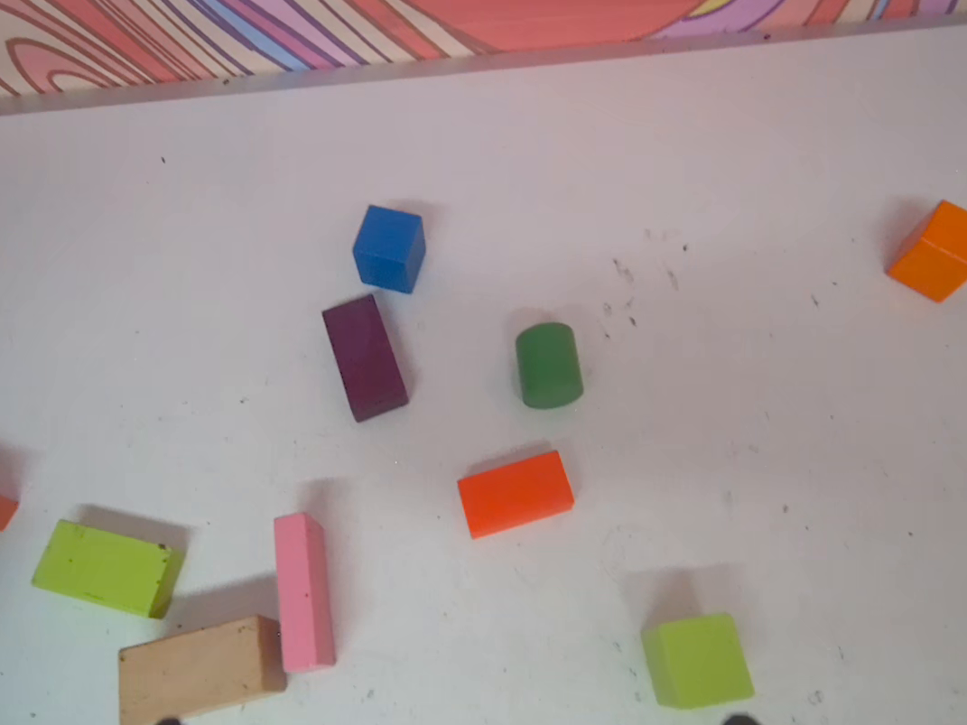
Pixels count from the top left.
Q1. The green cylinder near column 549, row 368 — depth? Report lengths in centimetres. No need to be exact.
A1. 30

Q2. The green cylinder near column 549, row 368 is how far from the purple brick near column 368, row 368? Report lengths in centimetres. No need to be exact.
A2. 9

Q3. For my lab report, what is the width of the blue cube near column 393, row 237? Report lengths in centimetres. No need to be exact.
A3. 4

Q4. So how far away from us is the blue cube near column 393, row 237 in this picture? Report lengths in centimetres. No need to be exact.
A4. 33

